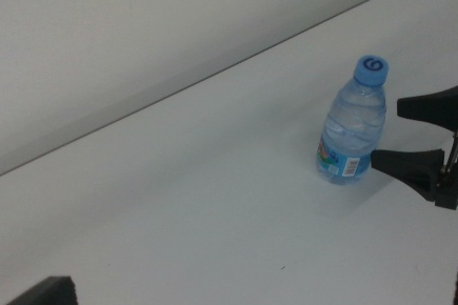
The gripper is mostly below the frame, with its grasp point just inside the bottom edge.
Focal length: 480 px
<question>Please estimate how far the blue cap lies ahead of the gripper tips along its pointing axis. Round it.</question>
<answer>About 36 centimeters.</answer>
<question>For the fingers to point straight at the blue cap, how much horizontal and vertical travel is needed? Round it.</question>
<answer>12 centimeters right; 1 centimeter up.</answer>
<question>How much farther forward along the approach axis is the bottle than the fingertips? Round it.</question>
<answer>About 39 centimeters.</answer>
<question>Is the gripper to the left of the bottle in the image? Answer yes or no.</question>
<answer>Yes.</answer>
